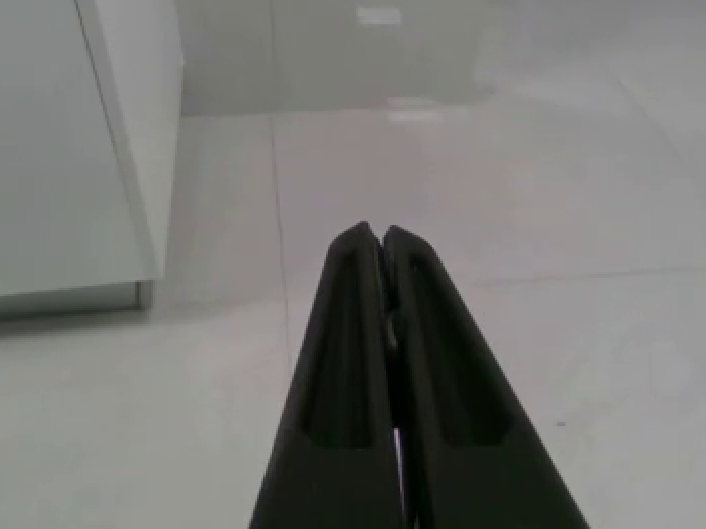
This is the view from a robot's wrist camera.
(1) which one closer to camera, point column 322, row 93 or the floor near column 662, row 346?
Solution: The floor near column 662, row 346, it seems.
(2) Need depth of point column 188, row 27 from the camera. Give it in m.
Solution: Maybe 1.189 m.
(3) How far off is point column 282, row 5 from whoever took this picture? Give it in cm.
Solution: Approximately 119.1 cm.
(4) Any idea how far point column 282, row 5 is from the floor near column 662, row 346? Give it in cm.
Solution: Approximately 86.1 cm.
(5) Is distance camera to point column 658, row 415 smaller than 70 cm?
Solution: no
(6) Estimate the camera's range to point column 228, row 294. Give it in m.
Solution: 0.935 m or so.
